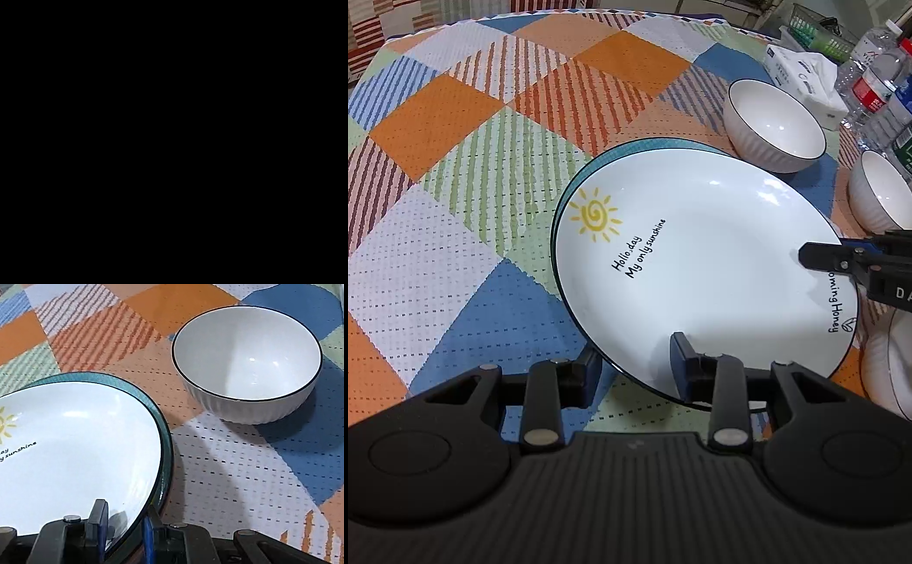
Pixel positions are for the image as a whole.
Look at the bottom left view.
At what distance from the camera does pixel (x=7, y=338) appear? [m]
Somewhere near 0.426 m.

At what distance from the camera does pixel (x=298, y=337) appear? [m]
Somewhere near 0.246 m.

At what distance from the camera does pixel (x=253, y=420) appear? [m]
Somewhere near 0.222 m.

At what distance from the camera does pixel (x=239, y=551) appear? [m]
Somewhere near 0.085 m.

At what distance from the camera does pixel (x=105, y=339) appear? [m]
Somewhere near 0.374 m.

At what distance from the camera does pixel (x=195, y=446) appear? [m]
Somewhere near 0.258 m.

